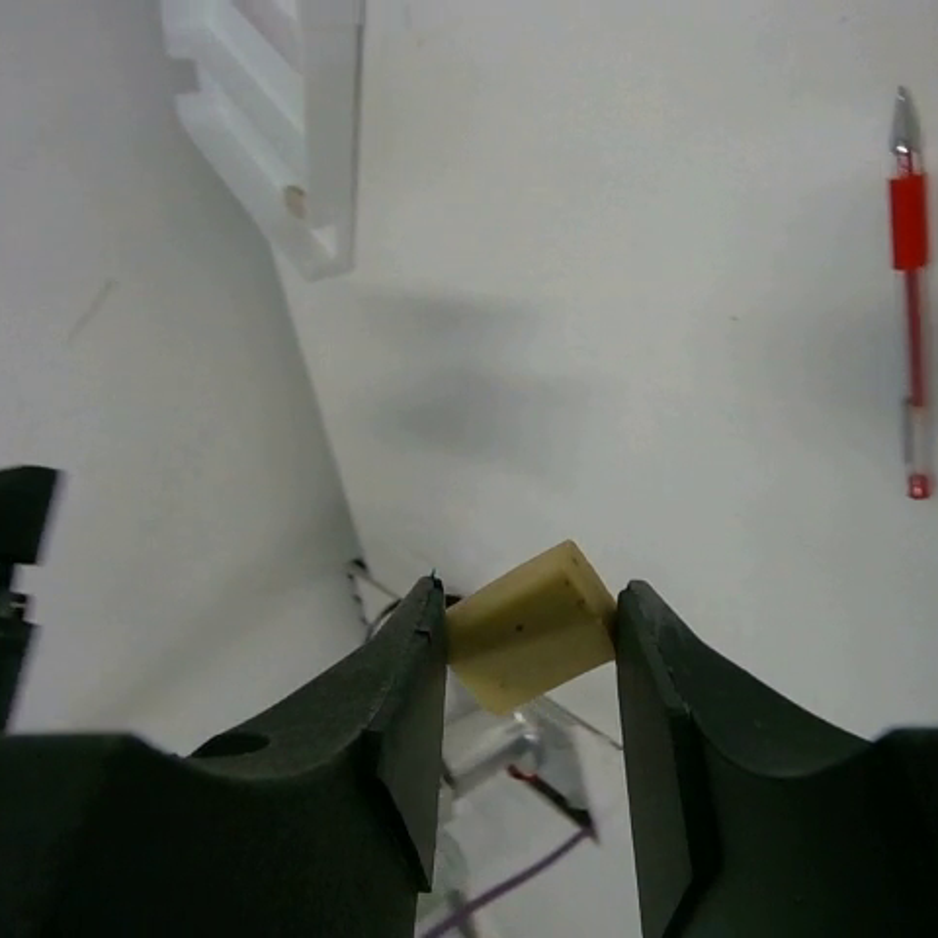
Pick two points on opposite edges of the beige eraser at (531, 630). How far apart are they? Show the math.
Physical size ≈ 2.4 cm
Edges: (504, 576), (559, 684)
Size in pixels = √((559 - 504)² + (684 - 576)²) = 121 px
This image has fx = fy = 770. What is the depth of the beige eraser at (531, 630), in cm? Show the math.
Depth = focal length × physical size / size in pixels = 770 × 2.4 / 121 = 15.3 cm
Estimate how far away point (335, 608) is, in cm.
95.6
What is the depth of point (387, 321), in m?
0.594
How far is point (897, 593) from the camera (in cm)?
31.1
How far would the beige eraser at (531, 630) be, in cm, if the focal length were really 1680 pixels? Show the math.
Depth = focal length × physical size / size in pixels = 1680 × 2.4 / 121 = 33.3 cm
